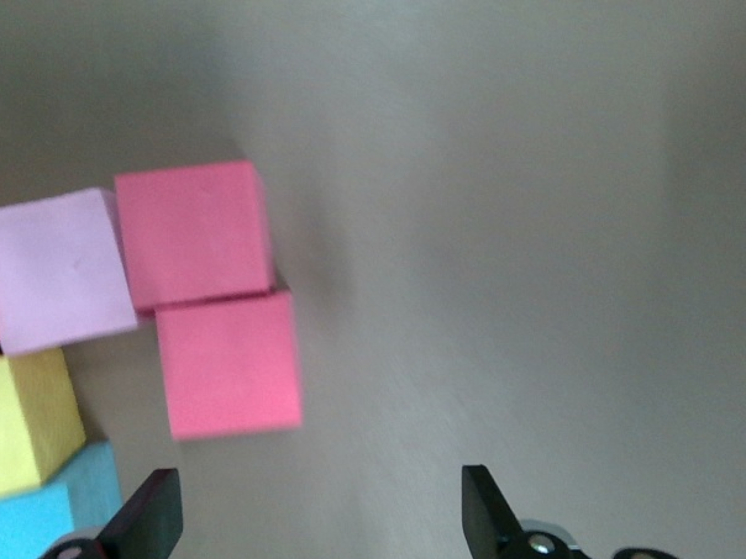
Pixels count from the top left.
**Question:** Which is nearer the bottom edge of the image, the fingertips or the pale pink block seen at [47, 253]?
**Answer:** the fingertips

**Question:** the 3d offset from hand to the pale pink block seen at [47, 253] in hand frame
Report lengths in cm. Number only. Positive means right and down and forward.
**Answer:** (-12.4, -7.4, 5.5)

